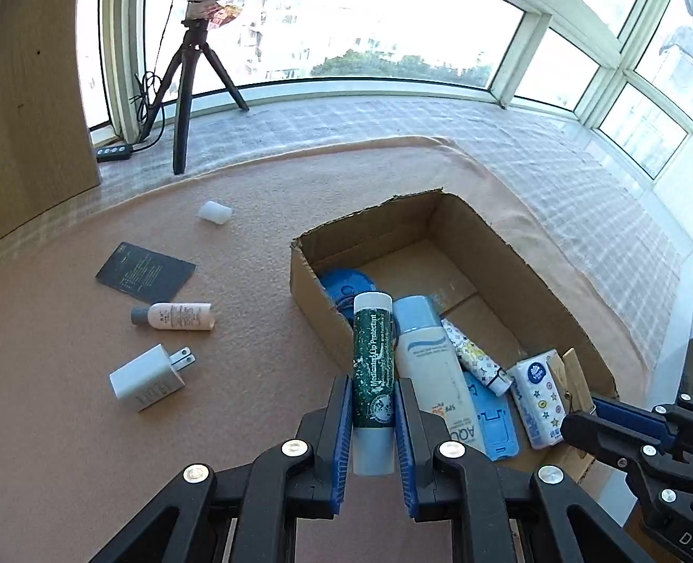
**Question:** In this picture, how far from the camera is the point at [364, 406]? (in inches) A rough figure will do.
**Answer:** 4

**Question:** In this picture, how far from the camera is the point at [236, 363]? (in inches) A rough figure will do.
**Answer:** 9

**Question:** In this picture, how far from the camera is the point at [149, 83]? (in inches) A rough figure will do.
**Answer:** 13

**Question:** In this picture, how far from the camera is the point at [269, 288]? (in inches) A rough figure will do.
**Answer:** 11

**Question:** In this picture, how far from the camera is the point at [474, 465]? (in inches) A rough figure will do.
**Answer:** 3

**Question:** Find the distance between the point at [236, 363] and the point at [302, 493]. (in inches) A rough figure will do.
**Answer:** 7

**Question:** Which of these is closer to the viewer: the point at [302, 493] or the point at [505, 542]?
**Answer:** point at [505, 542]

